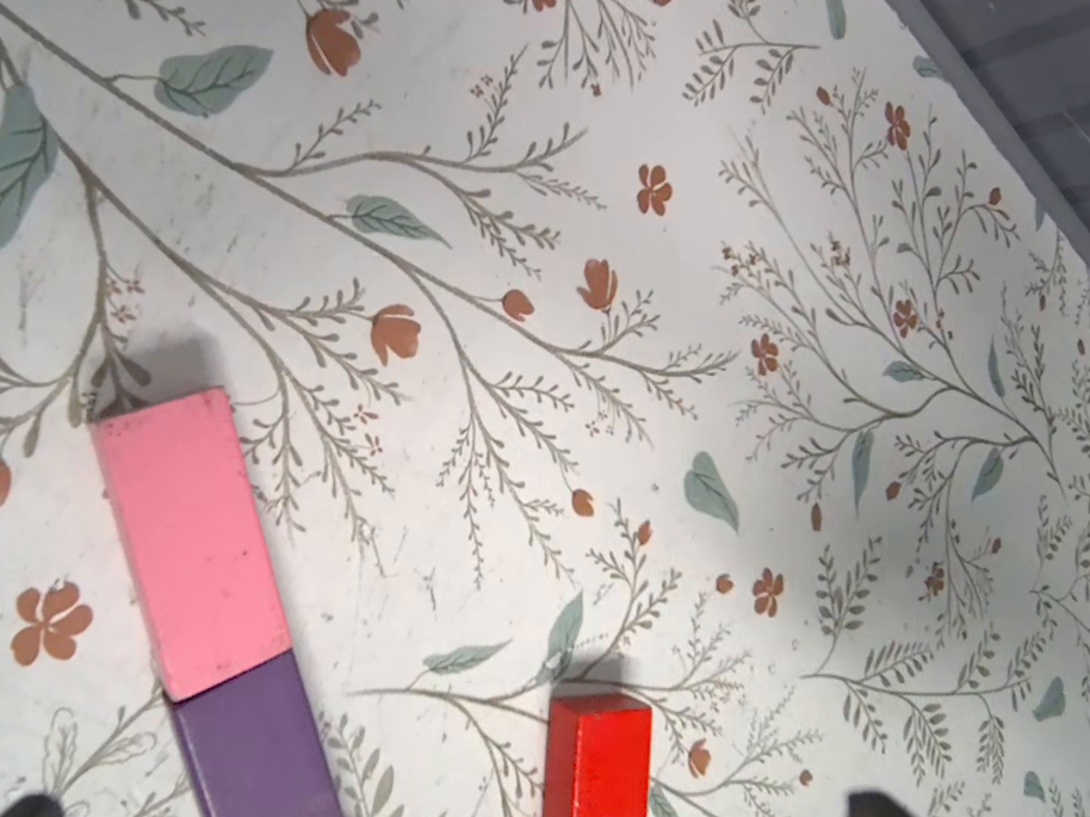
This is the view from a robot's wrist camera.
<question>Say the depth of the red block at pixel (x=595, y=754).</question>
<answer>Roughly 23.0 cm from the viewpoint.</answer>
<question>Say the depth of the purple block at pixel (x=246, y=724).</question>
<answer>Roughly 18.1 cm from the viewpoint.</answer>
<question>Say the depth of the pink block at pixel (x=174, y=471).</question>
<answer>Roughly 17.5 cm from the viewpoint.</answer>
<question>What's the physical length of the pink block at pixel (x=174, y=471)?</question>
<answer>My estimate is 5.9 cm.</answer>
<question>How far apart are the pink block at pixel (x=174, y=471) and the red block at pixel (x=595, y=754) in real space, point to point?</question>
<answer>The distance is about 14.2 cm.</answer>
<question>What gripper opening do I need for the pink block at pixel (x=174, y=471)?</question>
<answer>2.8 cm wide.</answer>
